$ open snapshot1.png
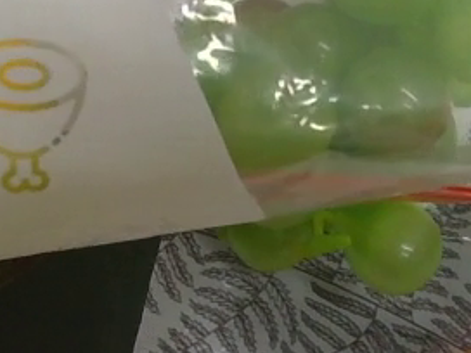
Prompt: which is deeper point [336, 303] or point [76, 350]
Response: That's point [336, 303].

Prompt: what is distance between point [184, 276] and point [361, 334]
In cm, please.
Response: Approximately 4.3cm.

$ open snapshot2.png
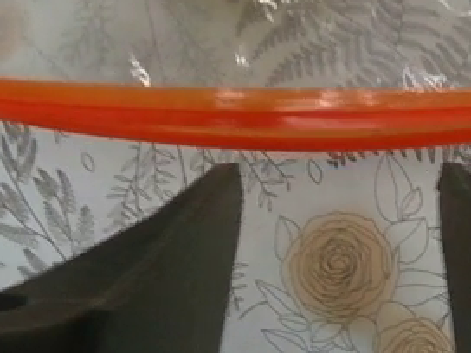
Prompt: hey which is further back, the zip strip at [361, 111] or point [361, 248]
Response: I think point [361, 248].

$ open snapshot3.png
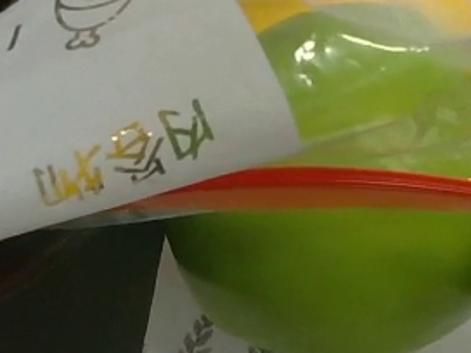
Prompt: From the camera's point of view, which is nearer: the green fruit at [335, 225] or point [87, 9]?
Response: It's point [87, 9].

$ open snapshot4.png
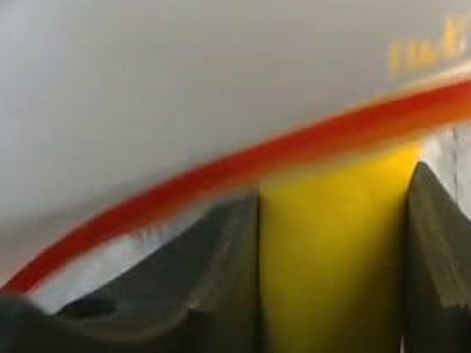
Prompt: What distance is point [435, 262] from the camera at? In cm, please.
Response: 9.0cm or so.

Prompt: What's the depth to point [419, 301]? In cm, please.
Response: The depth is 8.7cm.

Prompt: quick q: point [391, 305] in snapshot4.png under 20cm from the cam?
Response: Yes

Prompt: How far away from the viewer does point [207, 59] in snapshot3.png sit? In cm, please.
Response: 8.5cm.

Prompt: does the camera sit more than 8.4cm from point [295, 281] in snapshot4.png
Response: Yes

